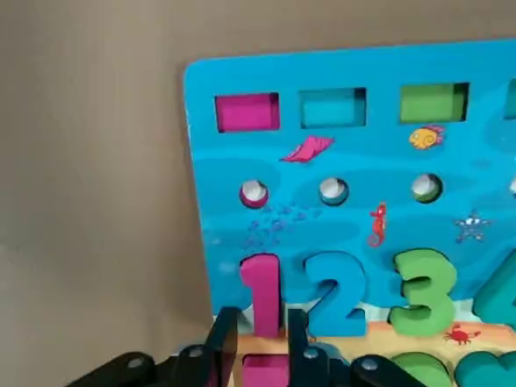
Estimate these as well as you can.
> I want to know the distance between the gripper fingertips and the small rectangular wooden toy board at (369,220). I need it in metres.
0.067 m.
